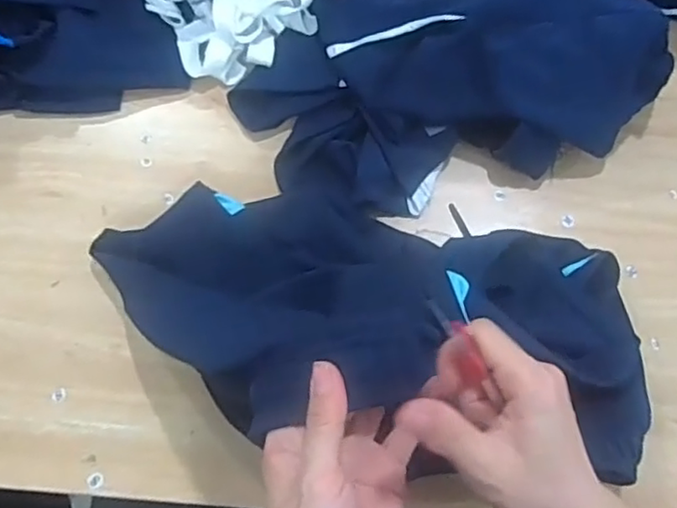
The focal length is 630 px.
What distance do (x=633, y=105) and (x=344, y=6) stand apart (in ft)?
0.958

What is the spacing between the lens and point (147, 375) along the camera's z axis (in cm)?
53.6

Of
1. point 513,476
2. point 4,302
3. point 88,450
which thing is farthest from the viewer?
point 4,302

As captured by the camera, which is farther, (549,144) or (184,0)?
(184,0)

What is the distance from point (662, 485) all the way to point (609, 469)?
0.230ft

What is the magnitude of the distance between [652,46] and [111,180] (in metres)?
0.500

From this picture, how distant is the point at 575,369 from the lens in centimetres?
44.8

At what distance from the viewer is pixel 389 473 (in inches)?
13.10

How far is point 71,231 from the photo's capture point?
59.2 cm

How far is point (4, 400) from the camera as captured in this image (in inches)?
21.24

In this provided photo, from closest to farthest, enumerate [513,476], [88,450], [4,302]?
[513,476], [88,450], [4,302]

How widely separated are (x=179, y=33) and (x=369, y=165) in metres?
0.228

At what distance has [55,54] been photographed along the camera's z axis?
0.616m

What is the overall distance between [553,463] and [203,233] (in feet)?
1.116

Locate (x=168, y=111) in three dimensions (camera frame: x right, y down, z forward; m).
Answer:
(-0.158, -0.137, 0.627)

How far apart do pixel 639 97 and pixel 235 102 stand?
0.375 m

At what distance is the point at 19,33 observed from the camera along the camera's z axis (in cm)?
60.5

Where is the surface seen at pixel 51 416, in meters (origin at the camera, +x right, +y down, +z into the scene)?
(-0.219, 0.125, 0.529)

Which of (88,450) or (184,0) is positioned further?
(184,0)

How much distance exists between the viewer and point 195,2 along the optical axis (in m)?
0.605

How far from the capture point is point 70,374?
544 mm

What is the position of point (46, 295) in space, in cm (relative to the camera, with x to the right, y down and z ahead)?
(-24.1, 3.4, 57.1)
